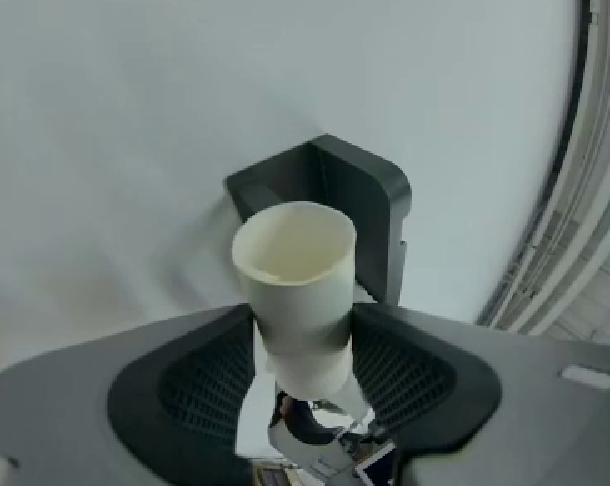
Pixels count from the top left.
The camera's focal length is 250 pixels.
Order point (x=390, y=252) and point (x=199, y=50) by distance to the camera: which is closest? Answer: Point (x=199, y=50)
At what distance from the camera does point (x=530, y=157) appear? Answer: Roughly 708 millimetres
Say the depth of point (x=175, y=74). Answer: Roughly 132 millimetres
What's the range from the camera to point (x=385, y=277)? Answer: Roughly 220 millimetres
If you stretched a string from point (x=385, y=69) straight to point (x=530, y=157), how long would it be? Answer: Roughly 911 millimetres
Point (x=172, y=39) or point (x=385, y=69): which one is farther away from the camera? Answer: Point (x=385, y=69)
